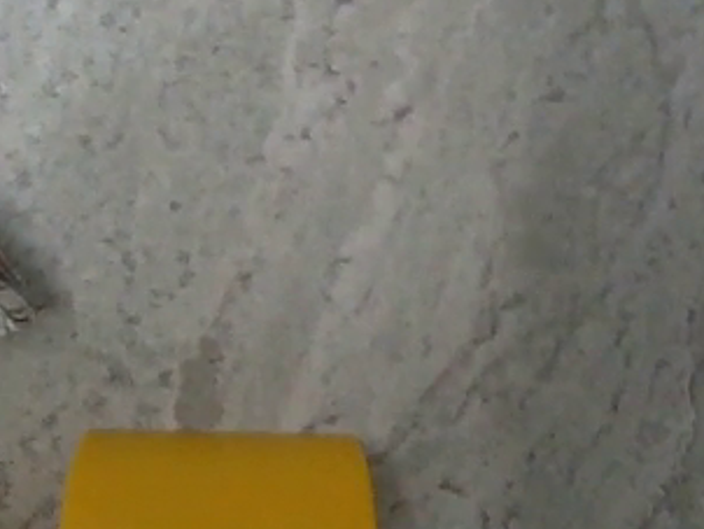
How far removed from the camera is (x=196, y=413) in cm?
10.3

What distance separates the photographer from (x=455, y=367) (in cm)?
10.7

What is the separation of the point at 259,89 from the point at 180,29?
0.010 meters

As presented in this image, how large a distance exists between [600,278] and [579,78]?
0.078ft

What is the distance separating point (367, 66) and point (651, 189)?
0.037 m

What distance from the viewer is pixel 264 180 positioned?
10.1 cm

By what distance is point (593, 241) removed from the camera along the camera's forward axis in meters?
0.108

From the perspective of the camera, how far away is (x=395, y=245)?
10.4 cm

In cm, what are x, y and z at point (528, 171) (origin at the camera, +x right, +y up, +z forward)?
(2.0, 1.1, 10.5)

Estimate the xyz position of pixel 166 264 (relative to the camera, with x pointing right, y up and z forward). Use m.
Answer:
(-0.020, 0.000, 0.100)

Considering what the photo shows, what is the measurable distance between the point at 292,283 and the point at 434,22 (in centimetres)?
3.3

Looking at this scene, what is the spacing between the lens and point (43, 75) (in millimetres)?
96

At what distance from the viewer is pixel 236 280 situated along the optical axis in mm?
102

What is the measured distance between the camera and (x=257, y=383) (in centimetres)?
10.4

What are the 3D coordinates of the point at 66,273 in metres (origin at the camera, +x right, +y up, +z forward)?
(-0.031, -0.001, 0.099)

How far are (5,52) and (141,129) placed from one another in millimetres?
16

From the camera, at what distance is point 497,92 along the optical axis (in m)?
0.103

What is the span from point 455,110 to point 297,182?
0.065 feet
